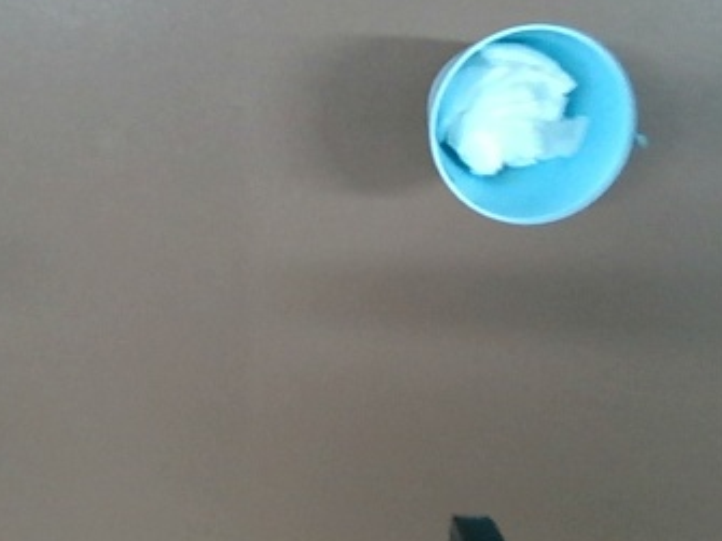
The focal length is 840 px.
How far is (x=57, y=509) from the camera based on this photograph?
0.46 metres

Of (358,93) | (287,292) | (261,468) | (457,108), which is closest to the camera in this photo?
(457,108)

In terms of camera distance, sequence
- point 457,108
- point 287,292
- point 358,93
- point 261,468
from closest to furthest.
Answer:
point 457,108
point 358,93
point 287,292
point 261,468

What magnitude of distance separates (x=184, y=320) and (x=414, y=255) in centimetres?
12.4

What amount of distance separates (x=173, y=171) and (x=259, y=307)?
0.08 meters

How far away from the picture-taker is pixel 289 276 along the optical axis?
16.90 inches

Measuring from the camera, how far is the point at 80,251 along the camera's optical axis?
0.42m

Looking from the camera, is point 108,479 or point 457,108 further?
point 108,479

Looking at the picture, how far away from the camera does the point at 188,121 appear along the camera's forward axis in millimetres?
403

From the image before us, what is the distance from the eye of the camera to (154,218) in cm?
41.6

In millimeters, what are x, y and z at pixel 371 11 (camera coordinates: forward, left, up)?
(393, -5, 122)

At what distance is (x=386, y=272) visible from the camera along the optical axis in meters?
0.43

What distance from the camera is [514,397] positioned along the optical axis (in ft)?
1.49

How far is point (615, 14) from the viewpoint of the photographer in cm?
40.1

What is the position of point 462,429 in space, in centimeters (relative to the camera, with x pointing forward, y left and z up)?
(45.9, -5.3, -8.5)

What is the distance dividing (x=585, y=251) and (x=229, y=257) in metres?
0.18

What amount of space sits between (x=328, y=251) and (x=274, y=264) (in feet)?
0.09

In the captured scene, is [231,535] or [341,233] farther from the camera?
[231,535]

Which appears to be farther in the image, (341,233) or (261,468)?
(261,468)

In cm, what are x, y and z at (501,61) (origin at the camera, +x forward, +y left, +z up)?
(35.6, -5.8, 8.7)

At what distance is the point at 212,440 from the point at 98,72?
0.673 feet

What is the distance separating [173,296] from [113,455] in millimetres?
102

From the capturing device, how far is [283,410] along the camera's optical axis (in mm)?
451
